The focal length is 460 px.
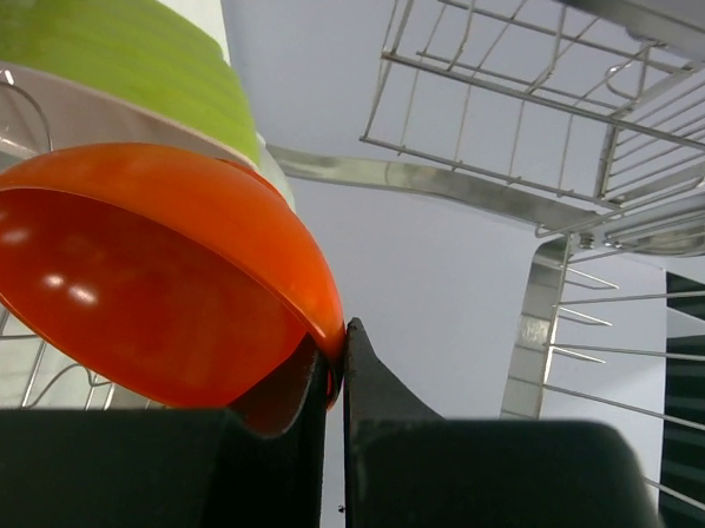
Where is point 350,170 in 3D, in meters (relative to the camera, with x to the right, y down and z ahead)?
(-0.001, -0.080, 0.394)

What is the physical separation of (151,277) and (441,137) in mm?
576

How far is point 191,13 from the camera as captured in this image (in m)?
0.420

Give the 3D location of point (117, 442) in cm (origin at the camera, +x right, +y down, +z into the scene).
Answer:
(-1.7, 1.3, 3.3)

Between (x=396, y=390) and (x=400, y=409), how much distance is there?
0.010 meters

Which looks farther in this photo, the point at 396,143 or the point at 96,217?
the point at 396,143

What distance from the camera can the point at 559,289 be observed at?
14.21 inches

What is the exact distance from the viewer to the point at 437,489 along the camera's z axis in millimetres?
31

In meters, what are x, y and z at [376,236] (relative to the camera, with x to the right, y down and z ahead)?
(0.048, -0.054, 0.908)

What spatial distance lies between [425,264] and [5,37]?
817mm

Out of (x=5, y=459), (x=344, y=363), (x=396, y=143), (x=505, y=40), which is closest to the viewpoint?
(x=5, y=459)

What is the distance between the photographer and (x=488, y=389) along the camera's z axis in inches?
34.01

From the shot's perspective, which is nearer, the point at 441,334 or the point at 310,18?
the point at 310,18

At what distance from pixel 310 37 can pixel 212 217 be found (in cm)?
50.4

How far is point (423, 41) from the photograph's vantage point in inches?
20.07

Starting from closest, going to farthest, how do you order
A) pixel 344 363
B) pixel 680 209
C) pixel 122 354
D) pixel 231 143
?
pixel 344 363
pixel 231 143
pixel 122 354
pixel 680 209

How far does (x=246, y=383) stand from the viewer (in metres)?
0.173

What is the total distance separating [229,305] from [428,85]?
48.4 centimetres

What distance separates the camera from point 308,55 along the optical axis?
1.868 feet

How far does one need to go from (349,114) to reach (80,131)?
53.2cm

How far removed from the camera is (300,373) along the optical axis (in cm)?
9.9

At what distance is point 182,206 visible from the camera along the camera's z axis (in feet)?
0.325

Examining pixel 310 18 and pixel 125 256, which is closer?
pixel 125 256
